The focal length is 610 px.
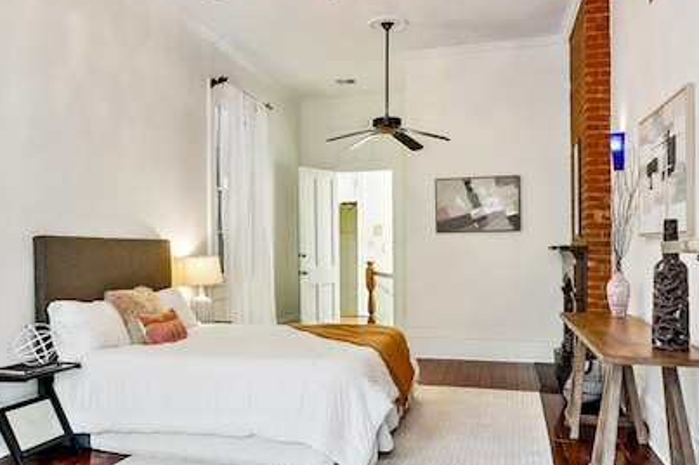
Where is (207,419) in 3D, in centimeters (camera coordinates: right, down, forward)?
(-74, 96, 310)

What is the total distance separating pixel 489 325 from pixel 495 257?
690 mm

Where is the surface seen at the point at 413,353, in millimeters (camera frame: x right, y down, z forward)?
(669, 1272, 6411)

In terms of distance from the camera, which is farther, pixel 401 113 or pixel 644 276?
pixel 401 113

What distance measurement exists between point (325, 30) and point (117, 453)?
4.04 meters

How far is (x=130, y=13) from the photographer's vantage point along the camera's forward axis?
4.48 m

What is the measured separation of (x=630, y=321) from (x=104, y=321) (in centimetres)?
304

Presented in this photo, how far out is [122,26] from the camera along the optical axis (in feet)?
14.4

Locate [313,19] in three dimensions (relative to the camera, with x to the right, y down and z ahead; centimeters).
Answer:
(-33, -190, 542)

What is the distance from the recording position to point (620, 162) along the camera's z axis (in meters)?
4.25

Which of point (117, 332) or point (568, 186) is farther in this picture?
point (568, 186)

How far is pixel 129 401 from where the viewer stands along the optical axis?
323cm

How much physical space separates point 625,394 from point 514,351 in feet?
8.14

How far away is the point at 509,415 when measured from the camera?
13.4 feet

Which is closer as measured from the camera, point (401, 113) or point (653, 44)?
point (653, 44)

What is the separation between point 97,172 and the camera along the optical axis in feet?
13.3

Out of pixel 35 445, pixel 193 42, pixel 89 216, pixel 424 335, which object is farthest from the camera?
pixel 424 335

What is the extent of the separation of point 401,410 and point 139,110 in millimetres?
2923

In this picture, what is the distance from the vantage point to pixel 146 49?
185 inches

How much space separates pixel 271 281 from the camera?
21.2ft

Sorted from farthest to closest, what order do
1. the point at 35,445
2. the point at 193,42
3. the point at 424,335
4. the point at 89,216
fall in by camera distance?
the point at 424,335 > the point at 193,42 > the point at 89,216 > the point at 35,445

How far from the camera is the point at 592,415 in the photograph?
3952 millimetres

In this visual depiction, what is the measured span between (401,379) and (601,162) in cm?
244
